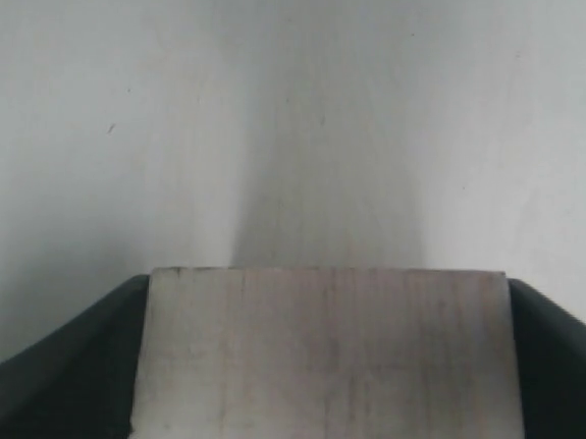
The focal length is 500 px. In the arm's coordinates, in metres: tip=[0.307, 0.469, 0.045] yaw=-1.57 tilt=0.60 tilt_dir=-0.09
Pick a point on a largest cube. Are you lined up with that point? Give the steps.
Largest cube: at (326, 358)
Where the gripper would land if lowered vertically: (322, 307)
Gap right in the image ≈ -0.001 m
Gap up in the image ≈ -0.009 m
Image right, in the arm's axes = (cos(yaw), sin(yaw)) = (cos(-1.57), sin(-1.57)) = (0.001, -1.000)
Image up, in the arm's axes = (-sin(yaw), cos(yaw)) = (1.000, 0.001)
Move = gap right × image right + gap up × image up = -0.001 × (0.001, -1.000) + (-0.009) × (1.000, 0.001) = (-0.009, 0.001) m
Target = tip + move = (0.307, 0.469) + (-0.009, 0.001) = (0.298, 0.470) m
Length of the move = √((-0.009)² + 0.001²) = 0.009 m
Lined up (within 0.02 m)? 0.009 < 0.02, so yes
